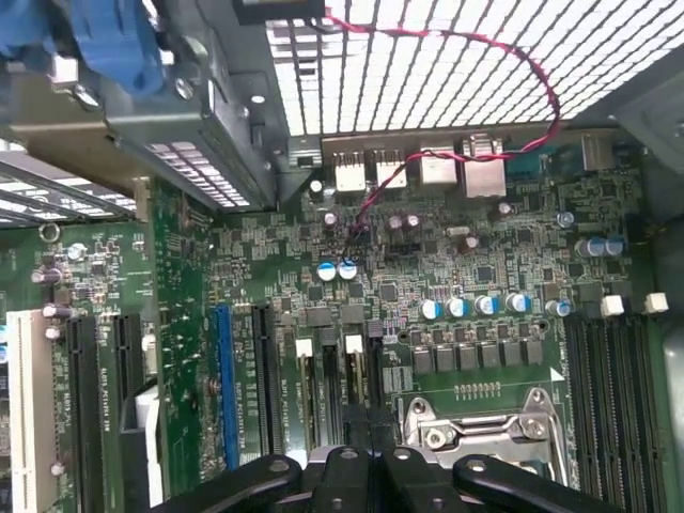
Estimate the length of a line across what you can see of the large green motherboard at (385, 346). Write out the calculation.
Real span: about 28.1 cm
Edges: (53, 358), (657, 338)
Apparent span = sqrt((657 - 53)^2 + (358 - 338)^2) = 604 px
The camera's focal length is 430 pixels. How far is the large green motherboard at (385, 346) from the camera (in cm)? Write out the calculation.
Distance from the camera = focal length * real span / apparent span = 430 * 28.1 / 604 = 20.0 cm
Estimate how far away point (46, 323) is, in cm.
18.6
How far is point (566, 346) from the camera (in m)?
0.20
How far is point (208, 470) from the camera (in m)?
0.16
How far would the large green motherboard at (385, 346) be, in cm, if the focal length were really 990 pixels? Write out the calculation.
Distance from the camera = focal length * real span / apparent span = 990 * 28.1 / 604 = 46.1 cm
